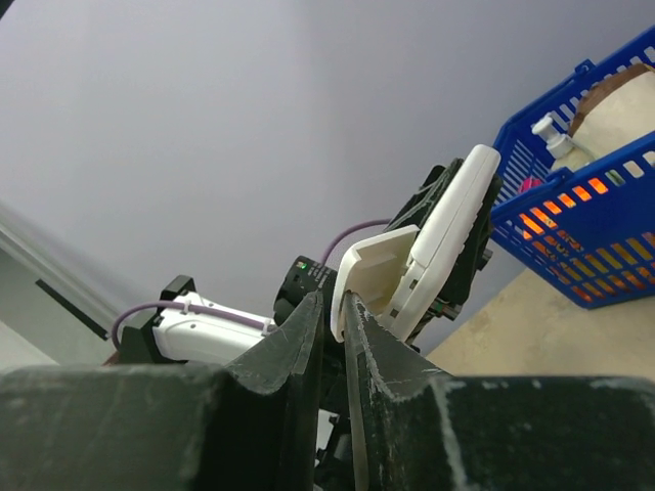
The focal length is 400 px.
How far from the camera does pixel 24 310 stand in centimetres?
263.0

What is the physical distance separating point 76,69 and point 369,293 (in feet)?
2.405

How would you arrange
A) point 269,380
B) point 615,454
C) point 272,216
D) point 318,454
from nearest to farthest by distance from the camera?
1. point 615,454
2. point 269,380
3. point 318,454
4. point 272,216

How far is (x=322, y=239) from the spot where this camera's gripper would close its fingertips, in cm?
58.1

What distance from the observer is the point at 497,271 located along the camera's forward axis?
72.2 cm

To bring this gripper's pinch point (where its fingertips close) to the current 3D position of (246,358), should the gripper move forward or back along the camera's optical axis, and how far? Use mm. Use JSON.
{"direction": "back", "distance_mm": 64}

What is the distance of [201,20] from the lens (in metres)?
0.629

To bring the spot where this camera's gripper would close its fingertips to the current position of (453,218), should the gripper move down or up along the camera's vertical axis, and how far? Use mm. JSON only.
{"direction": "up", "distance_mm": 31}

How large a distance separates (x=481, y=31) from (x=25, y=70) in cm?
74.2

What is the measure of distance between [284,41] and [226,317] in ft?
1.505

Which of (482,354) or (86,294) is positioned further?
(86,294)

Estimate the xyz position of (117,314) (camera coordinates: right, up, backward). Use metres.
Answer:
(-0.422, -0.121, -0.771)

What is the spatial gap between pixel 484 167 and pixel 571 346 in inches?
16.13

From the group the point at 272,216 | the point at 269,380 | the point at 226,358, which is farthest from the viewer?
the point at 272,216

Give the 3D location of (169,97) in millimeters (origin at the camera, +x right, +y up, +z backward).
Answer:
(-276, 256, -663)

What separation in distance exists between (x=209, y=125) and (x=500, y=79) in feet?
1.599

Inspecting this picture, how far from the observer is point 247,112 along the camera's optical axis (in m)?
0.668

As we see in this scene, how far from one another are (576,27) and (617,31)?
0.065 meters

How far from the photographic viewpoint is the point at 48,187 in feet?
2.321

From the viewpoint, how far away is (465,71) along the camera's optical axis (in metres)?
0.648

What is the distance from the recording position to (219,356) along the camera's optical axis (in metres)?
0.419

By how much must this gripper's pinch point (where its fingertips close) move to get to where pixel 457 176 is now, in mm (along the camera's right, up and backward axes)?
(60, 54, -42)

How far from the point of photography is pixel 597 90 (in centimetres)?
48.8

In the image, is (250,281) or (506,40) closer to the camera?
(506,40)

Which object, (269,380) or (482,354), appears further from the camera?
(482,354)

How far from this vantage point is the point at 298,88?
2.157 ft

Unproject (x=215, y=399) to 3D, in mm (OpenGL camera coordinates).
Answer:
(-11, -13, -35)
